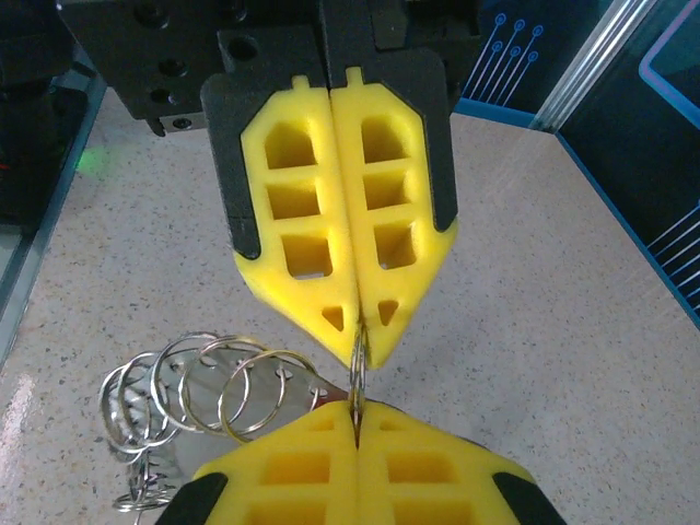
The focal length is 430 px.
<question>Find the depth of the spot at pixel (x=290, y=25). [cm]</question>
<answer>9.3 cm</answer>
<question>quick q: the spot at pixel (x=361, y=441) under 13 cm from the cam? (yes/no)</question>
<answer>yes</answer>
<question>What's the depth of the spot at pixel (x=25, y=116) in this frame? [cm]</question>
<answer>33.8 cm</answer>
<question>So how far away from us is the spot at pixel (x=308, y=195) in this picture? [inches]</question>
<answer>3.8 in</answer>
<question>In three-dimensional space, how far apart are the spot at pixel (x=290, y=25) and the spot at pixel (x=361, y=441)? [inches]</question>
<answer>3.4 in</answer>
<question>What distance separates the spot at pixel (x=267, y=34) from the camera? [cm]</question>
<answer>9.2 cm</answer>
